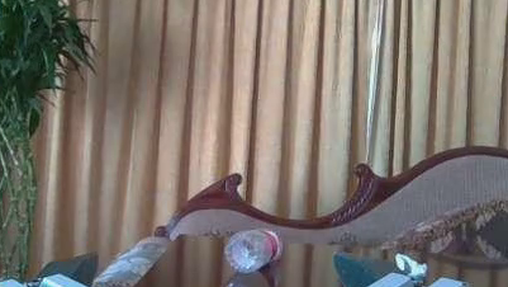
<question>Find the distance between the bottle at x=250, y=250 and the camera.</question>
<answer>29.5 inches</answer>
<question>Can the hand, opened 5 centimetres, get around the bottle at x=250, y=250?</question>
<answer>no</answer>
